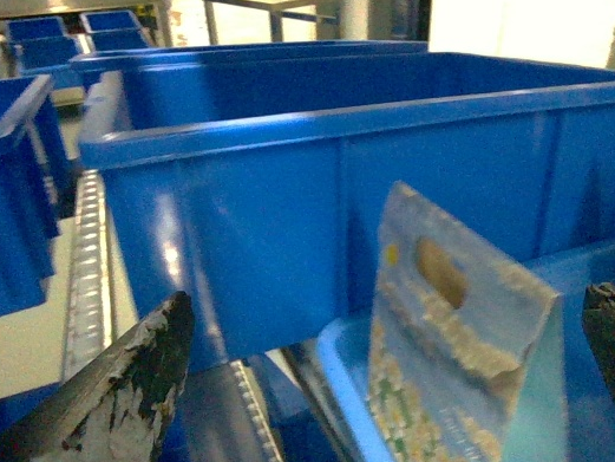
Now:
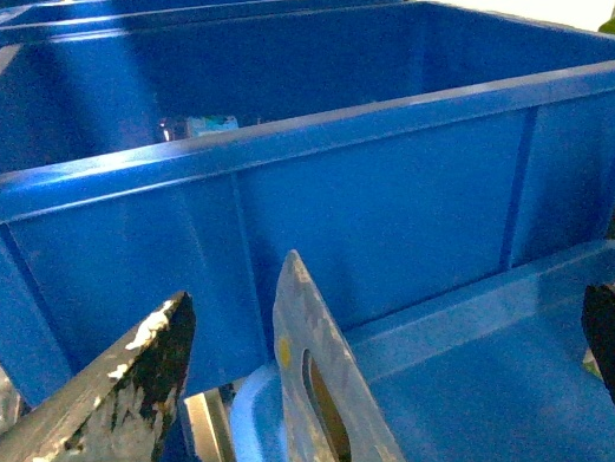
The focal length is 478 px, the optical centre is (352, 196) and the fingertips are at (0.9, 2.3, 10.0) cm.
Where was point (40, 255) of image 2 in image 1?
[196, 187]
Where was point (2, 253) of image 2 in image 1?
[172, 181]
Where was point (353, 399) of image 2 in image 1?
[468, 246]
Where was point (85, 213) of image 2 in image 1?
[237, 157]
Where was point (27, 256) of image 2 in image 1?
[186, 187]
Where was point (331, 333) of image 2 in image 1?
[441, 216]
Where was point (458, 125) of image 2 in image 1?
[505, 119]
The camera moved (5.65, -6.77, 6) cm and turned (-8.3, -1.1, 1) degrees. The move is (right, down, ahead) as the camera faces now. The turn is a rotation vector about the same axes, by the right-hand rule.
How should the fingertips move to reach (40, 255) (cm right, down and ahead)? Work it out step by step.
In image 1: (196, 187)
Lens distortion: small
Corrected for the turn = (196, 187) rotated by (8.3, 1.1, -1) degrees = (203, 120)
Disparity in x = 203 − 40 = 163 px
Pixels from centre = 203 − 352 = -149 px
Depth = (focal length × move right − pixels from centre × move ahead) ÷ disparity = (478 × 5.65 − (-149) × 6) ÷ 163 = (2700.7 − (-894)) ÷ 163 = 3594.7 ÷ 163 = 22.1 cm
Right of the camera ≈ -14.6 cm
Down from the camera ≈ 2.8 cm
Offset = (right, down, depth) − fingertips = (-14.6, 2.8, 22.1) − (0.9, 2.3, 10.0) = (-15.5, 0.5, 12.1) cm
Between the fingers? no
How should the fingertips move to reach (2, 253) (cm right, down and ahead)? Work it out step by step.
In image 1: (172, 181)
Lens distortion: small
Corrected for the turn = (172, 181) rotated by (8.3, 1.1, -1) degrees = (179, 114)
Disparity in x = 179 − 2 = 177 px
Pixels from centre = 179 − 352 = -173 px
Depth = (focal length × move right − pixels from centre × move ahead) ÷ disparity = (478 × 5.65 − (-173) × 6) ÷ 177 = (2700.7 − (-1038)) ÷ 177 = 3738.7 ÷ 177 = 21.1 cm
Right of the camera ≈ -15.6 cm
Down from the camera ≈ 2.6 cm
Offset = (right, down, depth) − fingertips = (-15.6, 2.6, 21.1) − (0.9, 2.3, 10.0) = (-16.5, 0.3, 11.1) cm
Between the fingers? no
